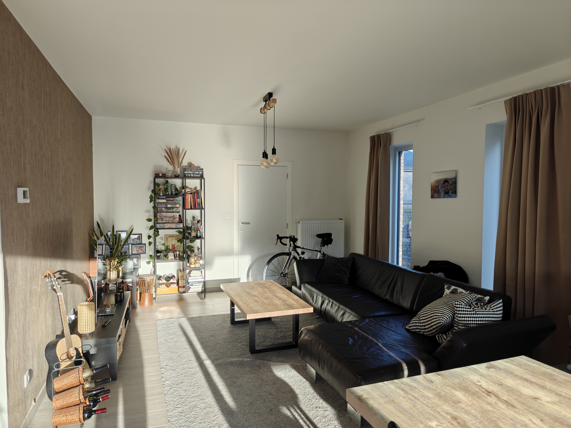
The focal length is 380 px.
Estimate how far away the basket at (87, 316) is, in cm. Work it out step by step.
Edge pixels: (85, 301), (86, 333)
Real span ≈ 26.5 cm
Apparent span = √((86 - 85)² + (333 - 301)²) = 32 px
Distance from the camera = focal length × real span / apparent span = 380 × 26.5 / 32 = 314.7 cm
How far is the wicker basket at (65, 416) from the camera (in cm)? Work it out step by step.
Edge pixels: (52, 416), (82, 413)
Real span ≈ 19.5 cm
Apparent span = √((82 - 52)² + (416 - 413)²) = 30 px
Distance from the camera = focal length × real span / apparent span = 380 × 19.5 / 30 = 247.0 cm
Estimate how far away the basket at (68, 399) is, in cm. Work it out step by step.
Edge pixels: (52, 403), (82, 393)
Real span ≈ 20.2 cm
Apparent span = √((82 - 52)² + (403 - 393)²) = 32 px
Distance from the camera = focal length × real span / apparent span = 380 × 20.2 / 32 = 239.9 cm
